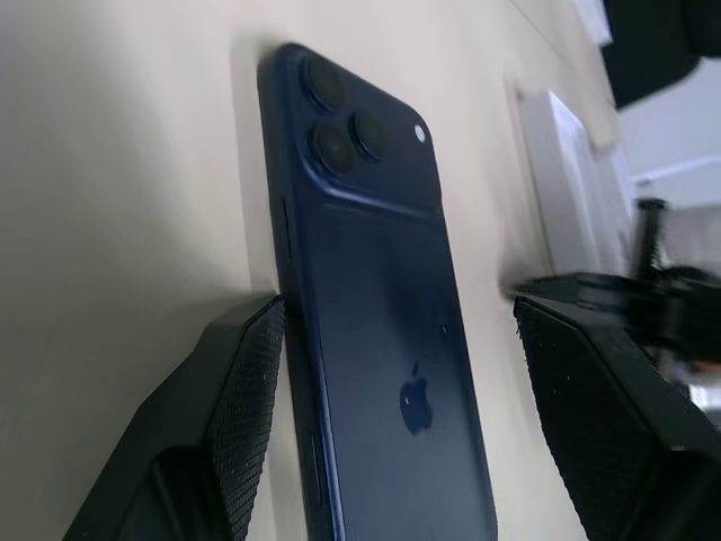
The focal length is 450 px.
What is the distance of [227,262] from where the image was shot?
0.317ft

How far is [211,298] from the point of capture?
0.092 meters

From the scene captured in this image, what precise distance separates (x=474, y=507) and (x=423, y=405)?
43 millimetres

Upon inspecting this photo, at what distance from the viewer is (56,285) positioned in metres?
0.072

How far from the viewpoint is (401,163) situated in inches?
5.61

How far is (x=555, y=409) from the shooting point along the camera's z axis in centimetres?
8.2

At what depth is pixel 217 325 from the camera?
0.085 m

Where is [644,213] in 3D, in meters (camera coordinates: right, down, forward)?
(0.143, -0.031, 0.219)

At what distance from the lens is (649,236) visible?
21.8cm

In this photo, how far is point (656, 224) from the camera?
0.712 ft

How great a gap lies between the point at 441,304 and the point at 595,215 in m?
0.243

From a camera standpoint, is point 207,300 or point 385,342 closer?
point 207,300

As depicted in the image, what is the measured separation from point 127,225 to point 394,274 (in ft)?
0.241

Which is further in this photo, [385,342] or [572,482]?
[385,342]

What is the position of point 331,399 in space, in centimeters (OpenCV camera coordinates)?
(-0.6, 2.8, 10.0)

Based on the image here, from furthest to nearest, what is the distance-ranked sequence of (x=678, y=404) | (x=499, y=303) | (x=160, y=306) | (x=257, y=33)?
(x=499, y=303) > (x=257, y=33) > (x=160, y=306) > (x=678, y=404)

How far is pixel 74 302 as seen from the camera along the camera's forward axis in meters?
0.073

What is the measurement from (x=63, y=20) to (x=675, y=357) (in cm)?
25.4

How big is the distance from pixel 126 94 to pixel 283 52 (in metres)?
0.043

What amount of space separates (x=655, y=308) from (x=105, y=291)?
0.749 feet

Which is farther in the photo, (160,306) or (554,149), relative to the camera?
(554,149)

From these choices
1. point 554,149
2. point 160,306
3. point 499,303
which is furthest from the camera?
point 554,149

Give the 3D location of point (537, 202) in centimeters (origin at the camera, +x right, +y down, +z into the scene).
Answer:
(11.0, -4.5, 27.2)
